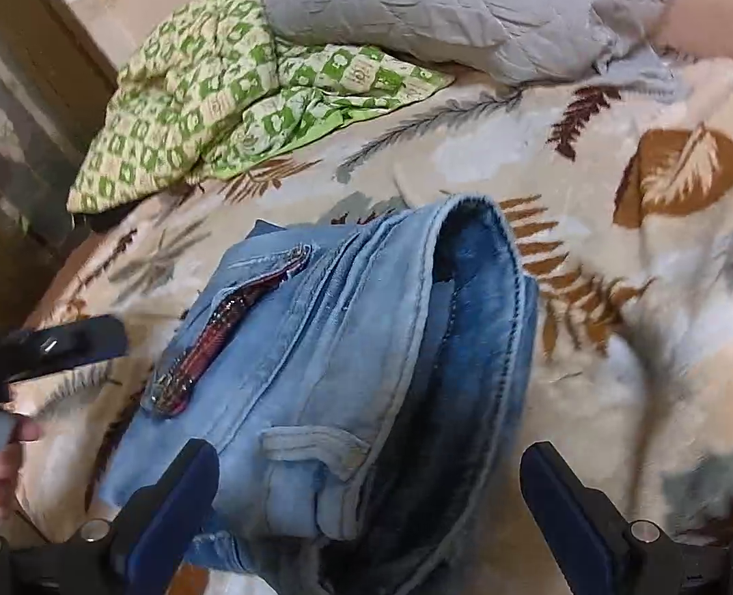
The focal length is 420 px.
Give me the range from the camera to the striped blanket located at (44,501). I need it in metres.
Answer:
I can't answer that: there isn't a striped blanket in the photo.
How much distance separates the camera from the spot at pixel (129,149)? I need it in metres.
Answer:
The camera sees the spot at pixel (129,149) at a depth of 0.586 m.
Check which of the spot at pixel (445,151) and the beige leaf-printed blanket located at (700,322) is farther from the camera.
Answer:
Checking the spot at pixel (445,151) against the beige leaf-printed blanket located at (700,322), the farther from the camera turns out to be the spot at pixel (445,151).
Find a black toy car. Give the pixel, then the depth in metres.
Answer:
There isn't a black toy car in this view.
